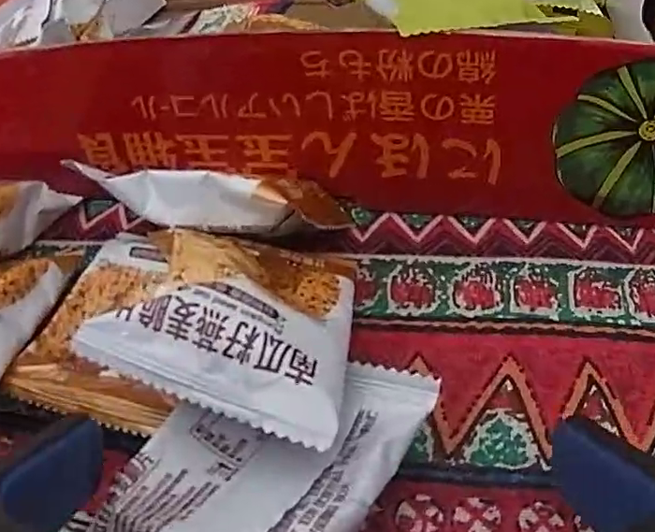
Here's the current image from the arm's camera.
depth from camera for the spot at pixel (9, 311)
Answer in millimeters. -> Its depth is about 186 mm.
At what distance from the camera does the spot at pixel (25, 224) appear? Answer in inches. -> 9.1 in, roughly.
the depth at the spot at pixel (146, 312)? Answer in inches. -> The spot at pixel (146, 312) sits about 6.0 in away.
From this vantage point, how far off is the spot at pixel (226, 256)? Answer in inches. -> 6.8 in.
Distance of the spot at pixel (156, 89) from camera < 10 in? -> yes
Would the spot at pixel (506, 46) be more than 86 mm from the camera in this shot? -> yes
